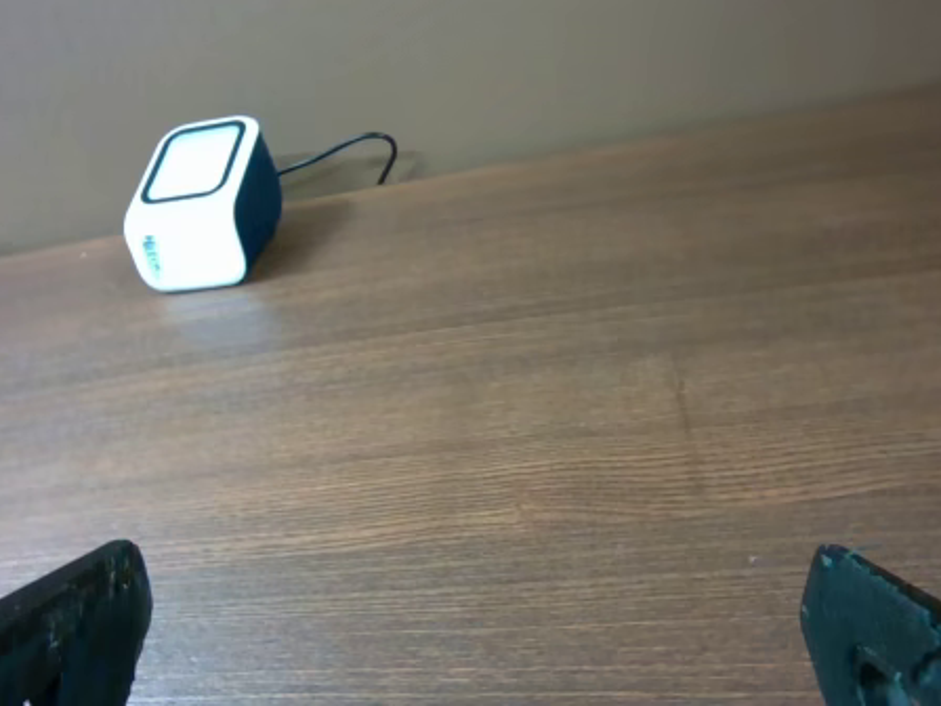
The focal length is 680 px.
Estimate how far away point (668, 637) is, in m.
0.23
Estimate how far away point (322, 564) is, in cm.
28.2
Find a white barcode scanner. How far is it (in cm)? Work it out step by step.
Position in the image: (204, 209)
Edges: (124, 218), (279, 192)
Size in the image = √((279 - 124)² + (218 - 192)²) = 157 px
Actual size ≈ 11.3 cm
Distance from the camera = focal length × actual size / size in the image = 680 × 11.3 / 157 = 48.9 cm
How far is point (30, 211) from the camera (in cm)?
64.2
